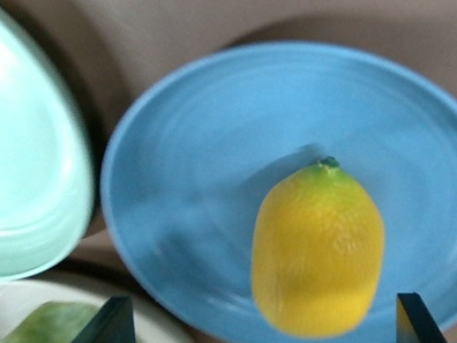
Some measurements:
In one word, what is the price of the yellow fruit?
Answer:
Unknown; a photo can't show what it cost.
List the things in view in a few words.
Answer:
Yellow fruit, blue plate, mint-green dish, whitish dish, green item, gripper tips.
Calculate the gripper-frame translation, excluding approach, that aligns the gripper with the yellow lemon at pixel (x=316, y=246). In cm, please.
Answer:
right 2.0, up 1.1
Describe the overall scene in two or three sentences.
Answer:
A yellow, lemon-like fruit with a green tip rests on a round blue plate. A pale mint-green dish sits to the left, and a whitish dish holding something green is partly visible in the lower left corner. Dark gripper tips show at the bottom edge, and everything is on a brownish surface.
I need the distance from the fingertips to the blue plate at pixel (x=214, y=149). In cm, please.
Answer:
9.6
